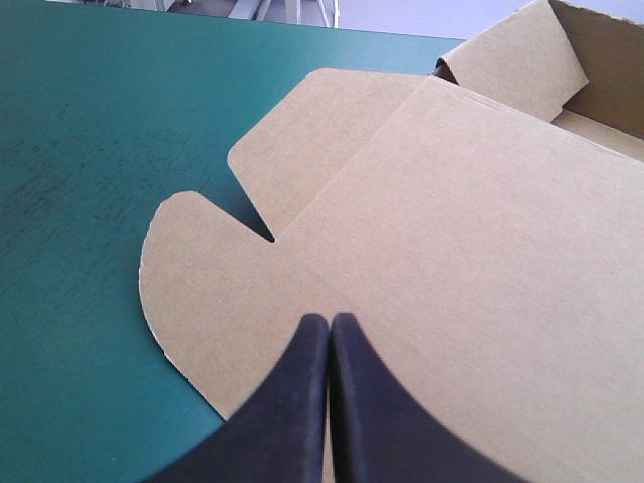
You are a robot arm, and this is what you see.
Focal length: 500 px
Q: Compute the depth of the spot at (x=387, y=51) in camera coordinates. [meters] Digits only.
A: 0.617
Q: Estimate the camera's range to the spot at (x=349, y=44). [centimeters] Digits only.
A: 62.7
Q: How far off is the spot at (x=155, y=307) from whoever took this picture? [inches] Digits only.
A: 13.4
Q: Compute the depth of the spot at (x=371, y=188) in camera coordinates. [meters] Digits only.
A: 0.352
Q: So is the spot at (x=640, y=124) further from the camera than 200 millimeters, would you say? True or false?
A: true
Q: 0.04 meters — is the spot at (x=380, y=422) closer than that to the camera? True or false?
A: false
